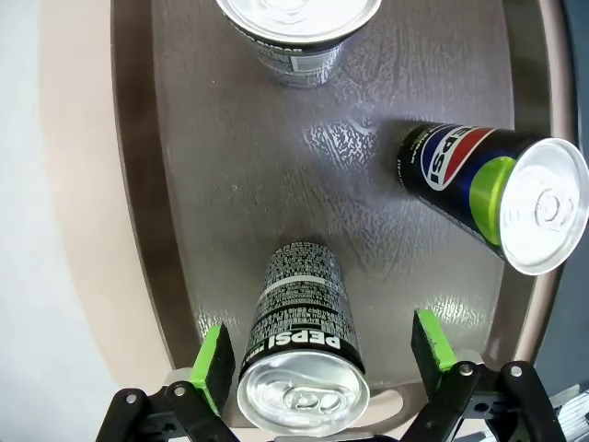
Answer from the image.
Q1. Estimate how far the spot at pixel (28, 338) lies from the spot at pixel (57, 138) in the physical scene. (in inches) Number only.
A1. 8.8

Q2. Distance from the spot at pixel (351, 144) to the spot at pixel (223, 100)? (in inches) Number only.
A2. 3.4

Q3. Less than 11 inches between the lens and the spot at pixel (197, 27)? True or false?
A3. true

Q4. Depth check: is the spot at pixel (223, 100) in front of the spot at pixel (190, 243) from the camera's point of view? True or false?
A4. true

Q5. Please report the distance between the lens and the spot at pixel (351, 144). (in inches) Number only.
A5. 8.0

Q6. What distance separates the spot at pixel (57, 138) from the camera? (in inches) Number only.
A6. 7.6

Q7. Estimate the camera's range to the spot at pixel (28, 338). (in inches) Number only.
A7. 10.2

Q8. Would you say the spot at pixel (192, 303) sits under 3.9 inches away from the camera? True or false?
A8. false

